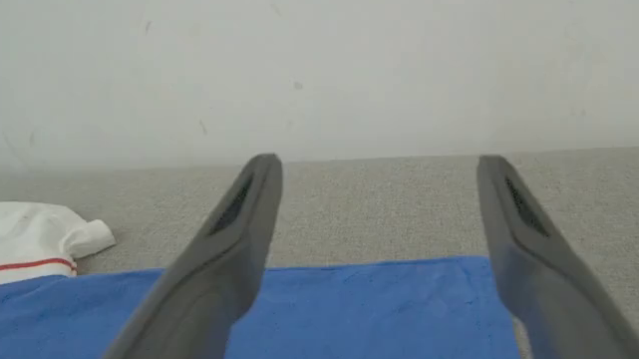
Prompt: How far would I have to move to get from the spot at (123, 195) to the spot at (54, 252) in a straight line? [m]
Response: 0.103

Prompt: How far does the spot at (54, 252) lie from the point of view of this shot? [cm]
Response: 38.2

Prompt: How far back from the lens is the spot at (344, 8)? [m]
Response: 0.479

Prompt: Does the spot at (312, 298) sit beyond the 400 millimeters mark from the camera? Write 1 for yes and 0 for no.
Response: 0

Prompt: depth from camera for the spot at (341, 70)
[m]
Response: 0.525

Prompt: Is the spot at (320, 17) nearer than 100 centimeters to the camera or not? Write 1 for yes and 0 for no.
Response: 1

